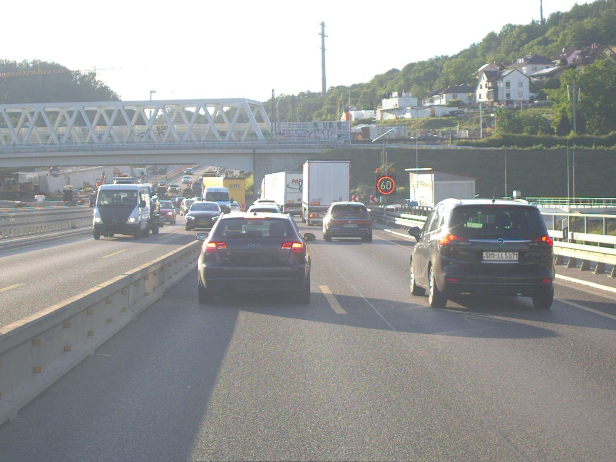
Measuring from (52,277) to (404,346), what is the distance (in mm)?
14110

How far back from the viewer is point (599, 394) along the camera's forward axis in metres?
10.8

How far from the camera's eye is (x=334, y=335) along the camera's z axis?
15512mm

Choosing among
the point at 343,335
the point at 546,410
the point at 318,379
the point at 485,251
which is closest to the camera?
the point at 546,410

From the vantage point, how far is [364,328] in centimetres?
1642

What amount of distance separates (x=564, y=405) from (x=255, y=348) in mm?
4560

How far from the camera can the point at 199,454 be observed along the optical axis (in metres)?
8.08

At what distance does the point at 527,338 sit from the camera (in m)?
15.4

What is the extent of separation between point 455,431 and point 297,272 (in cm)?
986

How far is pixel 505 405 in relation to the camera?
10.2m

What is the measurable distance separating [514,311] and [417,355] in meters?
5.99

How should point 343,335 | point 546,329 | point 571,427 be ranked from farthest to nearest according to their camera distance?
point 546,329
point 343,335
point 571,427

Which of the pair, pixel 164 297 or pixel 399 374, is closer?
pixel 399 374

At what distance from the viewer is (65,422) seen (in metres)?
9.22

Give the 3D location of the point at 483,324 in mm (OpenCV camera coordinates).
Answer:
(2277, 1202, 17160)

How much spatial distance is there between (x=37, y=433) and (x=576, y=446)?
3.50m

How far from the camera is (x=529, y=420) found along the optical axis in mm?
9485

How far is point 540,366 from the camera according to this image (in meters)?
12.7

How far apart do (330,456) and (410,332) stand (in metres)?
7.83

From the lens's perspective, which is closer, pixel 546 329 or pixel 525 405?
pixel 525 405

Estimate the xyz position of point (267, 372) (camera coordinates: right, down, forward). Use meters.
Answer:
(-0.37, 1.29, 12.16)

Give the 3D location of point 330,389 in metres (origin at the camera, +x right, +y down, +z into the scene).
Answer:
(0.18, 1.30, 10.94)

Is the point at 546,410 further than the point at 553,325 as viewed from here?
No
